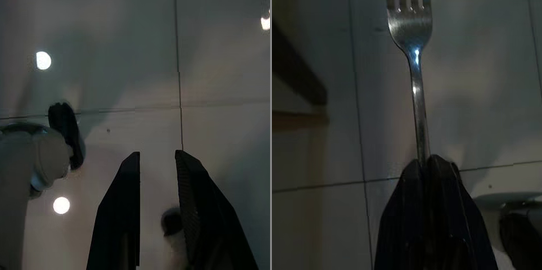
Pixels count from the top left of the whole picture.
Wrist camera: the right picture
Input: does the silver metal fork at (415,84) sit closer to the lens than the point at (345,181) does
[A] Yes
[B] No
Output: [A] Yes
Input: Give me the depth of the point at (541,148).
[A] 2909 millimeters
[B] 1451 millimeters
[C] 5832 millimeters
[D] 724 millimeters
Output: [D] 724 millimeters
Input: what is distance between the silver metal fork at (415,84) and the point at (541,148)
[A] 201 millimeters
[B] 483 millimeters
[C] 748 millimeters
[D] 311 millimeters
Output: [C] 748 millimeters
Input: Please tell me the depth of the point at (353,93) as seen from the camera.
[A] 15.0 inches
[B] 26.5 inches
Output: [B] 26.5 inches
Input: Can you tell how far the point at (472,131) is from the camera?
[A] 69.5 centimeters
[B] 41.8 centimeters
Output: [A] 69.5 centimeters
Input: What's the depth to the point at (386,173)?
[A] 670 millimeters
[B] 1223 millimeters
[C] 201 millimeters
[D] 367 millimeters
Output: [A] 670 millimeters
